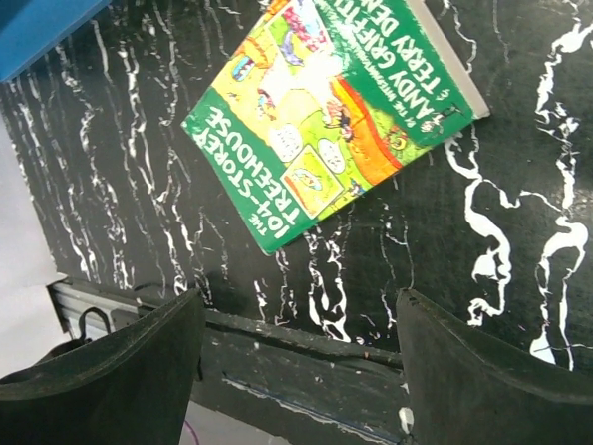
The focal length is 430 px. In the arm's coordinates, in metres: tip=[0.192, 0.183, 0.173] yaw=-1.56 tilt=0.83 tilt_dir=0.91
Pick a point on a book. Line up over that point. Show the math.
Book: at (343, 90)
Spot straight below the gripper: (458, 194)
Offset right in the image ≈ -0.069 m
Offset up in the image ≈ 0.059 m
Image right, in the arm's axes = (cos(yaw), sin(yaw)) = (cos(-1.56), sin(-1.56)) = (0.011, -1.000)
Image up, in the arm's axes = (-sin(yaw), cos(yaw)) = (1.000, 0.011)
Move = offset right × image right + offset up × image up = -0.069 × (0.011, -1.000) + 0.059 × (1.000, 0.011) = (0.058, 0.070) m
New position = tip + move = (0.192, 0.183) + (0.058, 0.070) = (0.250, 0.253) m
Distance to move = √(0.058² + 0.070²) = 0.091 m
Already lined up (within 0.02 m)? 0.091 ≥ 0.02, so no
